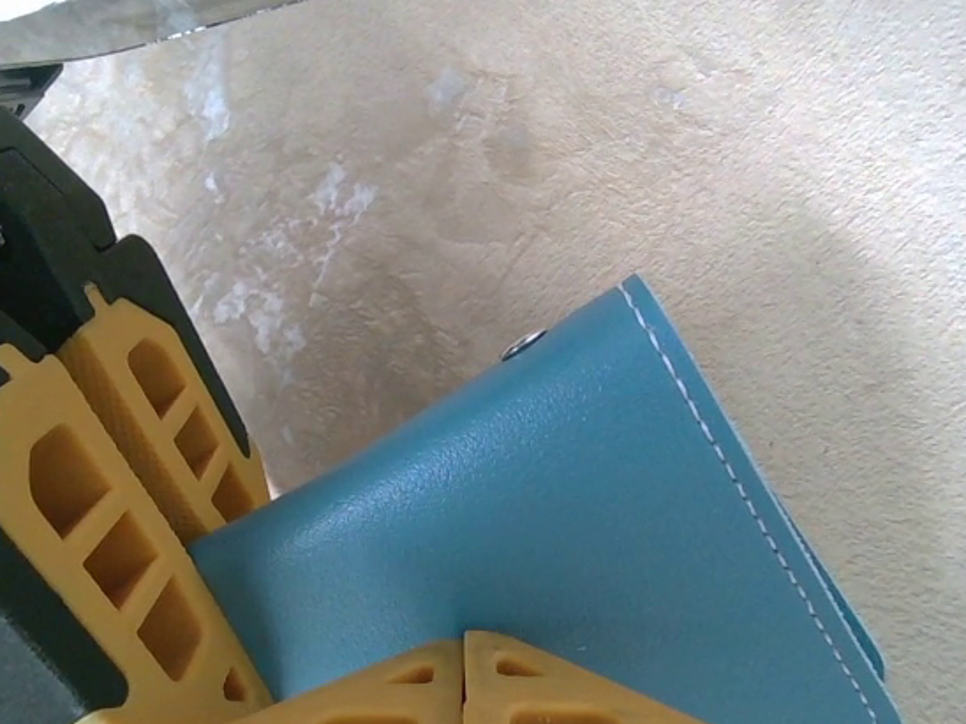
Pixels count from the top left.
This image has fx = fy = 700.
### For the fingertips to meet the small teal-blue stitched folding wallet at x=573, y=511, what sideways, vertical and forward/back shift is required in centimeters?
Looks like 1.2 centimetres right, 2.6 centimetres up and 0.0 centimetres back.

